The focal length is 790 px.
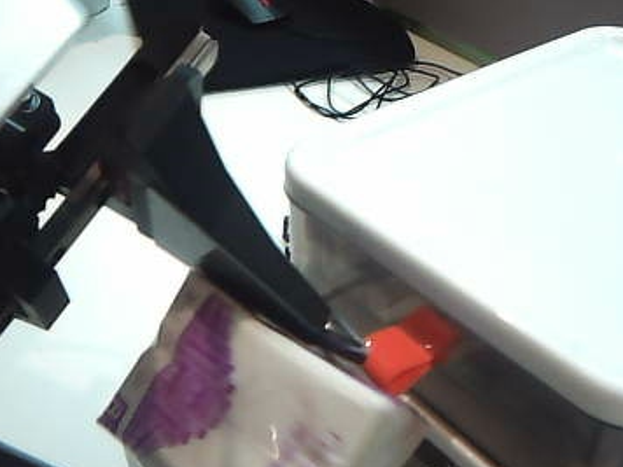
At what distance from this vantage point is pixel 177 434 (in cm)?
20.0

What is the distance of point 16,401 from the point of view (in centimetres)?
48.8

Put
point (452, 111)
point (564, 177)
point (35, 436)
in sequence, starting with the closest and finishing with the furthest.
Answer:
1. point (564, 177)
2. point (452, 111)
3. point (35, 436)

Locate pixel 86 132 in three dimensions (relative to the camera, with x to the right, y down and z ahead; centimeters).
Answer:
(-5.4, -2.4, 19.2)

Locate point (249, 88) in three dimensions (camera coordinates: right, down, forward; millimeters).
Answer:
(-65, -152, 834)

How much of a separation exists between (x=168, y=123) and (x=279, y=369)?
0.066 meters

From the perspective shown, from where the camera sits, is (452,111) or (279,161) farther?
(279,161)

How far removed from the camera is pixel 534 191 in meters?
0.222

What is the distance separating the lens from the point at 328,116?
2.578 feet

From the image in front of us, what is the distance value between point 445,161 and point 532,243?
43 mm

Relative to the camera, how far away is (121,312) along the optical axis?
0.554 meters

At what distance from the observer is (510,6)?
80.3cm

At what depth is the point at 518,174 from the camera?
0.230 metres

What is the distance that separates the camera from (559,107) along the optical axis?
26.2 cm

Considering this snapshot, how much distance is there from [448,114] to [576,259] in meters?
0.078

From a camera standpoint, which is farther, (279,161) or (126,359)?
(279,161)

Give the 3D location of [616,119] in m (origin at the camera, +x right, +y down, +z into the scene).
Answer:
(0.098, -0.036, 0.255)

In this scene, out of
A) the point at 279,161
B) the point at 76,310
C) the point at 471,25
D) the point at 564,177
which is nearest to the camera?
the point at 564,177

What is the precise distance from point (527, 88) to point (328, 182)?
0.092 meters

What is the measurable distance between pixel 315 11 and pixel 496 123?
29.04 inches

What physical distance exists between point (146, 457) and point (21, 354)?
0.350m

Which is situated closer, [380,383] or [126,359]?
[380,383]

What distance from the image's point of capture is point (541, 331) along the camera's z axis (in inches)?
6.92
